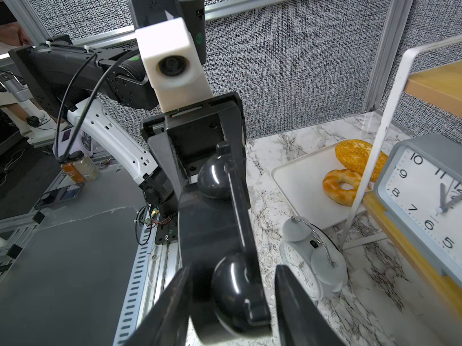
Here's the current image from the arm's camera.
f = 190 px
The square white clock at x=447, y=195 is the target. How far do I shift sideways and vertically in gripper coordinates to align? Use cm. right: 22.8, then down: 3.0
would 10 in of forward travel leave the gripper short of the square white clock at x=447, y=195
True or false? False
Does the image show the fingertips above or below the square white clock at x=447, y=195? Below
